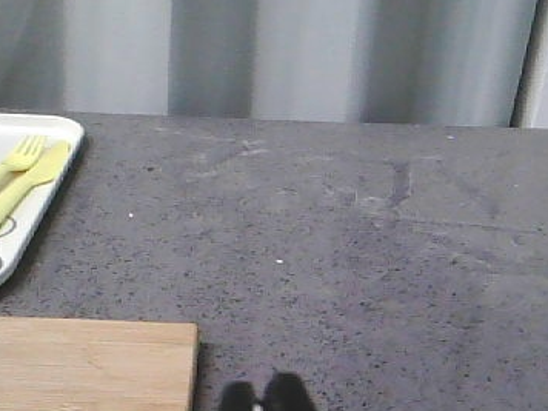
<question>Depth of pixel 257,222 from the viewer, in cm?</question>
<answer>~53.7 cm.</answer>
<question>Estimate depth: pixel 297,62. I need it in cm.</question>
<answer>~70.6 cm.</answer>
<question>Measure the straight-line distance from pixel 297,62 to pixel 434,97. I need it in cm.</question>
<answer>~13.4 cm.</answer>
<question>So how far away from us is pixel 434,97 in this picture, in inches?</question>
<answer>~28.4 in.</answer>
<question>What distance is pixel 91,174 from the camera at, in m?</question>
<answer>~0.588 m.</answer>
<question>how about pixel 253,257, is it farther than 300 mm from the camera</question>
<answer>Yes.</answer>
